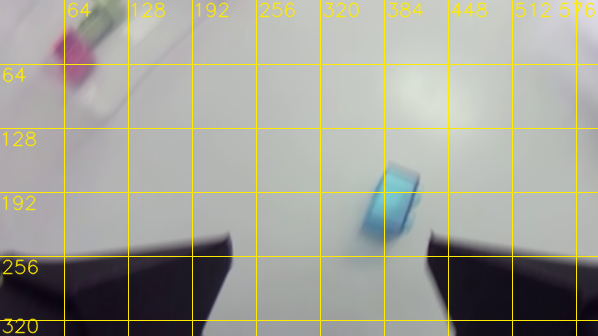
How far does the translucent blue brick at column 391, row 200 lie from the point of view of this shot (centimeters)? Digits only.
16.3
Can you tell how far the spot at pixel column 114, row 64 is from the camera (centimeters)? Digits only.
25.0
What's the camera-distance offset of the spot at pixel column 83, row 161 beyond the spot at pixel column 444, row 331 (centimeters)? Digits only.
6.4
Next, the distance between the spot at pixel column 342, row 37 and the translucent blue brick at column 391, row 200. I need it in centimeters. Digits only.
14.0
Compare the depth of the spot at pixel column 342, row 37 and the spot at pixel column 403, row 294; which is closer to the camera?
spot at pixel column 403, row 294
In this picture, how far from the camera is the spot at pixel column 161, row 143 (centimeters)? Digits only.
21.6
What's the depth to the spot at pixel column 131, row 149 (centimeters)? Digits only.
21.8
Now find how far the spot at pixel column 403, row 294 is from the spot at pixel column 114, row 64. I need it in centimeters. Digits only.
30.7
